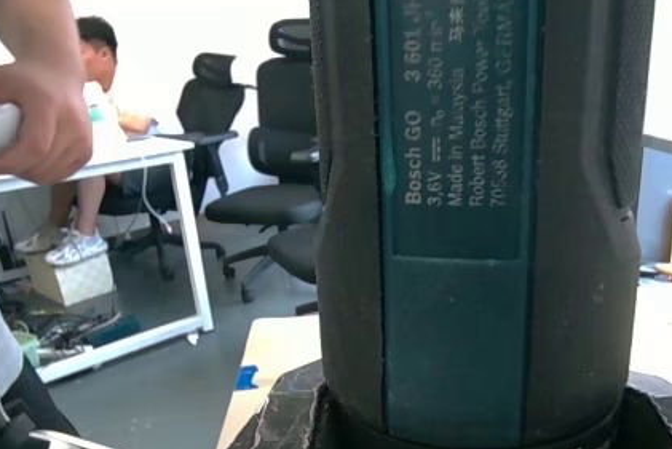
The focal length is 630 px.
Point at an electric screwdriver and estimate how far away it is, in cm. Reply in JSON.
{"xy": [482, 53], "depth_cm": 5.8}
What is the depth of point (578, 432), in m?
0.071
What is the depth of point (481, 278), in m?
0.063
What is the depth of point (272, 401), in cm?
7.4
